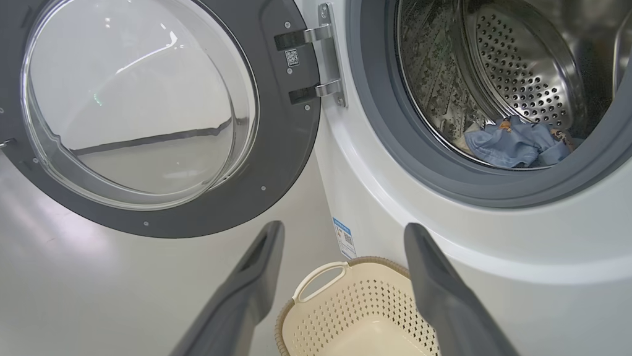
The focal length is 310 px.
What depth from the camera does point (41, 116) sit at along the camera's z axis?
38.4cm

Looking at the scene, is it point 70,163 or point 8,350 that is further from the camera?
point 8,350

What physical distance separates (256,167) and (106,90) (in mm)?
211

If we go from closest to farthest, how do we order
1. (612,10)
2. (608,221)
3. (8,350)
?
(608,221), (612,10), (8,350)

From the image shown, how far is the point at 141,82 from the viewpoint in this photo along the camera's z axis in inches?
14.87

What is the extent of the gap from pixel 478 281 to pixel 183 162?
410 millimetres

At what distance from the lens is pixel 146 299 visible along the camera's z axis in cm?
71.6

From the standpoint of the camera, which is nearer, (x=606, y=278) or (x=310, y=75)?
(x=606, y=278)

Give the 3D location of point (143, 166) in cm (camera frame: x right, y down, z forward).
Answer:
(-23.1, -1.5, 41.7)

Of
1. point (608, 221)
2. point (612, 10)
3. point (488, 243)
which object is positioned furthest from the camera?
point (612, 10)

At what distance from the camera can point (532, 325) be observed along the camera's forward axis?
11.93 inches

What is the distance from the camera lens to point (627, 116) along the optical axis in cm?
18.1

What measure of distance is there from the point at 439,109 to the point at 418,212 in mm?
236

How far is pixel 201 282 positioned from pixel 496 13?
82.5cm

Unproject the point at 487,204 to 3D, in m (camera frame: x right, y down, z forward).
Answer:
(0.182, 0.028, 0.311)

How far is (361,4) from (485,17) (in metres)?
0.312

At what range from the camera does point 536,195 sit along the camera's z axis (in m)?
0.259

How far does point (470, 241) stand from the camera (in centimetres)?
35.2

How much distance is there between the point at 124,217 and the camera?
480 millimetres

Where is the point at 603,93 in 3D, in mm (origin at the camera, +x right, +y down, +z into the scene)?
(441, -131, 428)

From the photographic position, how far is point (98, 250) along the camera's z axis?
92.4 centimetres

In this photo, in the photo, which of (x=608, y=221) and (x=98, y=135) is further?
(x=98, y=135)

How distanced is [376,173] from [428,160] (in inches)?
3.88
